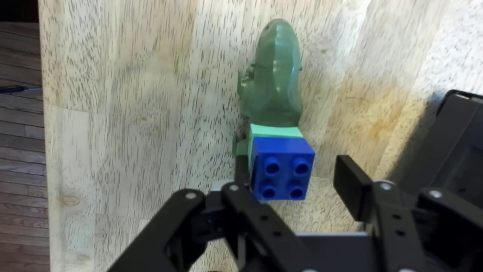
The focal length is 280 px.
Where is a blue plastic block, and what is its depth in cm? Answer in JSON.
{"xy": [282, 155], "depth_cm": 15.0}
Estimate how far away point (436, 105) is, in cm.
25.2
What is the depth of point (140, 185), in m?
0.25
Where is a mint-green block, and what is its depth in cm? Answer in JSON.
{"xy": [259, 130], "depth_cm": 17.5}
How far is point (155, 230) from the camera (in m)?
0.10
